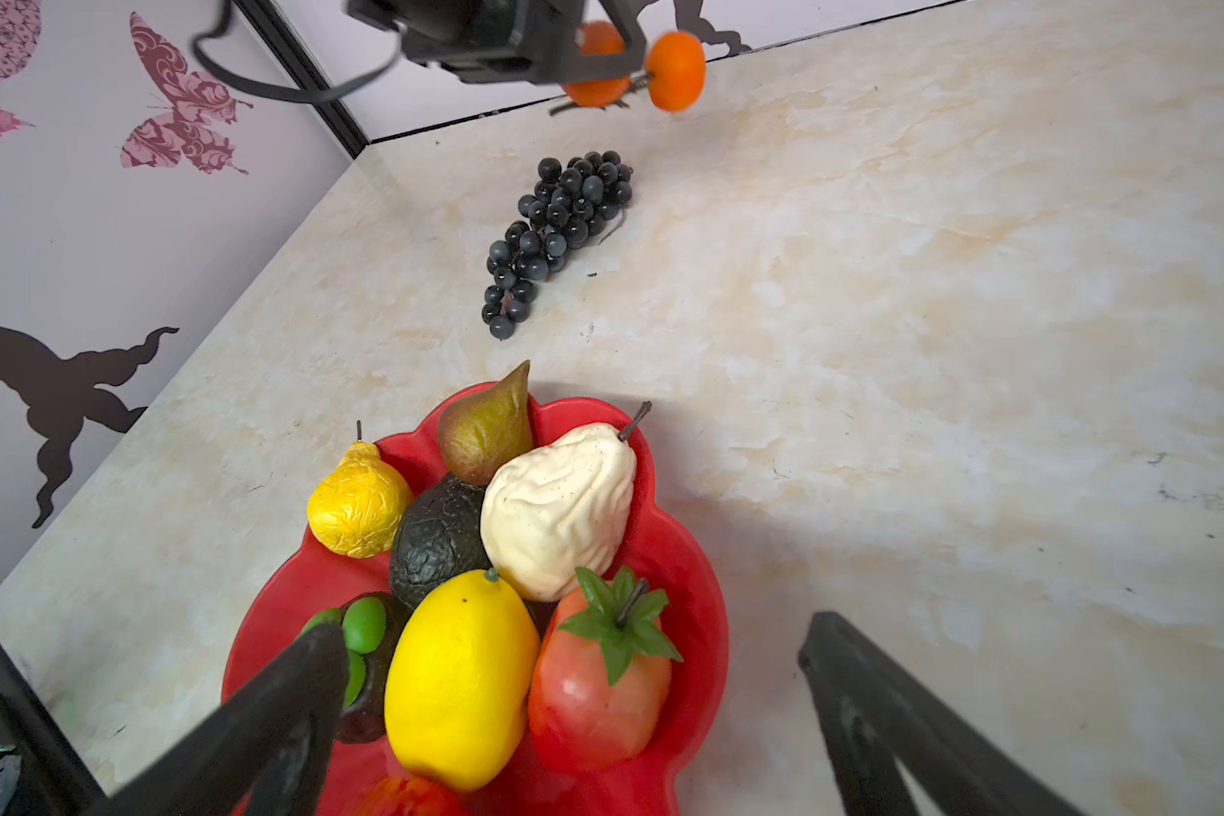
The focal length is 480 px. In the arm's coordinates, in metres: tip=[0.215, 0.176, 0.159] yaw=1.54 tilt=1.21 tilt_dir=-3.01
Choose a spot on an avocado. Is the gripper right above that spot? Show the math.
Avocado: at (436, 541)
Spot straight below the gripper: (690, 719)
Gap right in the image ≈ -0.116 m
Gap up in the image ≈ 0.073 m
Image right, in the arm's axes = (cos(yaw), sin(yaw)) = (cos(1.54), sin(1.54)) = (0.031, 1.000)
Image up, in the arm's axes = (-sin(yaw), cos(yaw)) = (-1.000, 0.031)
Move = gap right × image right + gap up × image up = -0.116 × (0.031, 1.000) + 0.073 × (-1.000, 0.031) = (-0.077, -0.114) m
New position = tip + move = (0.215, 0.176) + (-0.077, -0.114) = (0.138, 0.062) m
Distance to move = √((-0.077)² + (-0.114)²) = 0.138 m
Lined up (within 0.02 m)? 0.138 ≥ 0.02, so no
